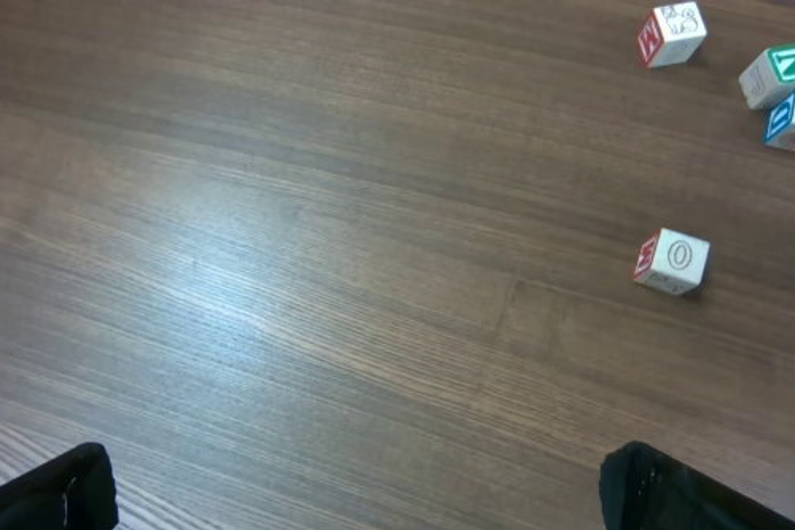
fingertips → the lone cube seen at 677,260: 12.3 in
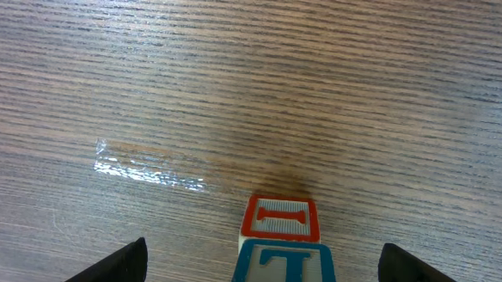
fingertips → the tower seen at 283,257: 0.3 in
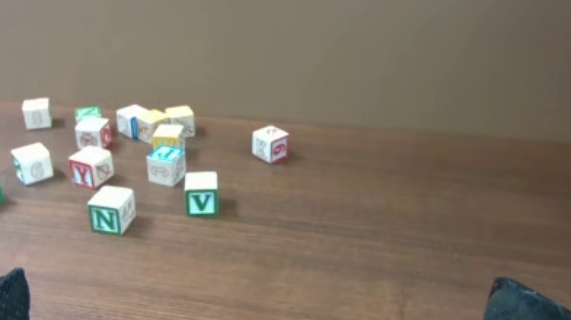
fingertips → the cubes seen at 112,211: 13.2 in
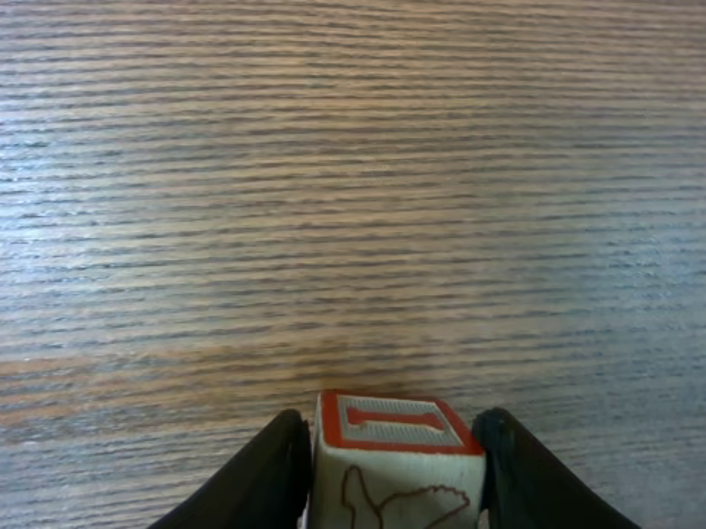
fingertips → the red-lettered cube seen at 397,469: 0.7 in
